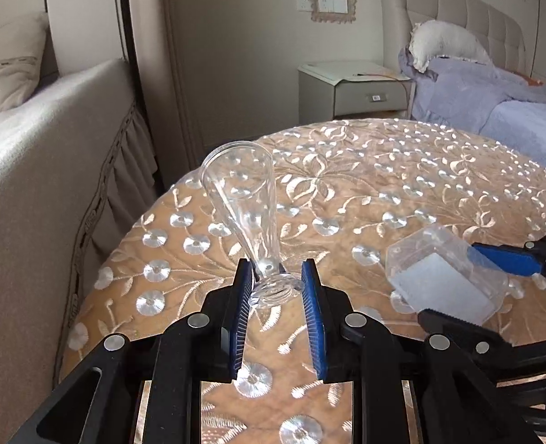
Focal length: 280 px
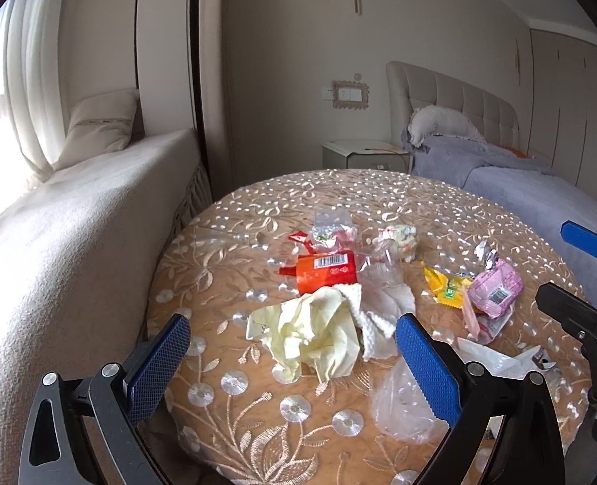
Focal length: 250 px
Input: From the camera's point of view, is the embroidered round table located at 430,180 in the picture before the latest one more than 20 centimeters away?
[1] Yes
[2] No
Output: 1
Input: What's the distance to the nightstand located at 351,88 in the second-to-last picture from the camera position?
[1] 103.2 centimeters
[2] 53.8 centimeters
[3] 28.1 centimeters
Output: 1
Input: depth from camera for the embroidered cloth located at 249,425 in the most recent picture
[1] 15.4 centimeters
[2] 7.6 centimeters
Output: 1
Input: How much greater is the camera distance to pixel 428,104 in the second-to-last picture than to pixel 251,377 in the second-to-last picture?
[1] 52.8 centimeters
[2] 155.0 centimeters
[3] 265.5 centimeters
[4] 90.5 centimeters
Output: 4
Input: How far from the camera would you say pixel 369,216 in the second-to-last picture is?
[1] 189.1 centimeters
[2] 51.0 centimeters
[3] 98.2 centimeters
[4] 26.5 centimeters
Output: 4
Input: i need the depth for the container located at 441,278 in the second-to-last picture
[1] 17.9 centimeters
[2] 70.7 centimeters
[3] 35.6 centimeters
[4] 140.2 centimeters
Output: 1
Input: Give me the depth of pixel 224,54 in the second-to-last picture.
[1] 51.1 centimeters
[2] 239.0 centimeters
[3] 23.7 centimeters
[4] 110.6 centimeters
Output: 4
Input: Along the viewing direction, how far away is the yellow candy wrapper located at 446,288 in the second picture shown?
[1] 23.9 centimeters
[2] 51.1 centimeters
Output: 1
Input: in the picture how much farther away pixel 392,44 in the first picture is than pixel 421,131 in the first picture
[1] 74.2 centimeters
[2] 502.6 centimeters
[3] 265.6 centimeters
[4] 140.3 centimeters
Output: 1
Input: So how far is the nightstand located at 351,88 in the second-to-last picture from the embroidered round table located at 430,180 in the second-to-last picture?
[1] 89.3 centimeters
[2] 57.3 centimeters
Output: 1
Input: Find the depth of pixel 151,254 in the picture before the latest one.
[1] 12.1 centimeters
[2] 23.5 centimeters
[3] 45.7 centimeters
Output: 2
